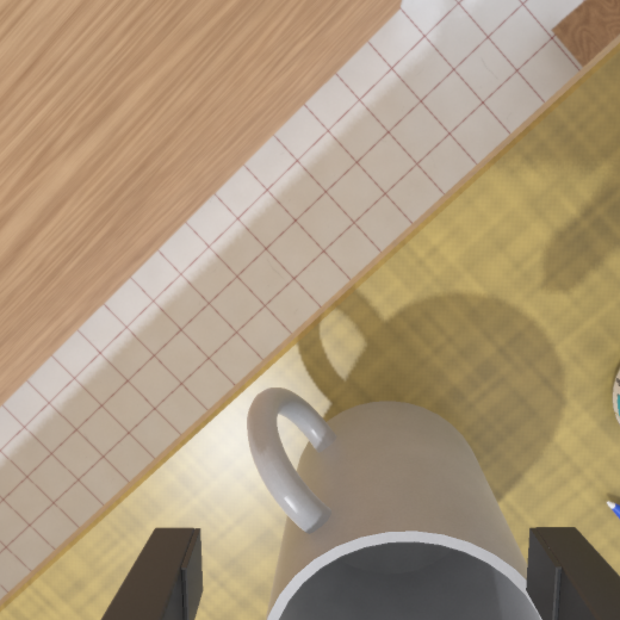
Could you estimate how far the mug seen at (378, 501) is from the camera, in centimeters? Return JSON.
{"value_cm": 18.2}
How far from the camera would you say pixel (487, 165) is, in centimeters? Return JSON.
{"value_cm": 25.2}
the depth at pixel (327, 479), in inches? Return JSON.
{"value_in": 8.4}
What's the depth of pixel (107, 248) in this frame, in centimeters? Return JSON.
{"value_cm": 66.1}
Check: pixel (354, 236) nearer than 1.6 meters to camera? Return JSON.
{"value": true}
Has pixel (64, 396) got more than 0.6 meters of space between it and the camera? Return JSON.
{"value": true}
